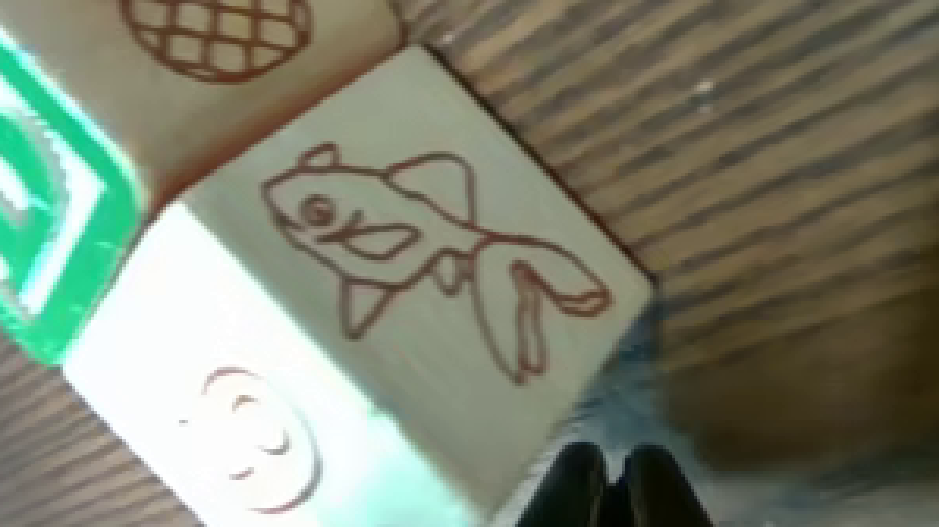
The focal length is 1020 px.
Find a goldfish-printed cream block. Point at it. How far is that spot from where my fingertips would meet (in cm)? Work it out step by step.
Where the fingertips would meet: pixel (607, 502), depth ≈ 9.5 cm
Goldfish-printed cream block: pixel (372, 308), depth ≈ 7.1 cm
Forward = object depth − fingertip depth = 7.1 − 9.5 = -2.4 cm
Right of the fingertips ≈ -1.6 cm
Down from the fingertips ≈ -2.2 cm
Straight-line distance = √(forward² + right² + down²) = √((-2.4)² + (-1.6)² + (-2.2)²) = 3.6 cm
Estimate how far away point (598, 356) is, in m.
0.08
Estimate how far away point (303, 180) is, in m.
0.07
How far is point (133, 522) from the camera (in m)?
0.16
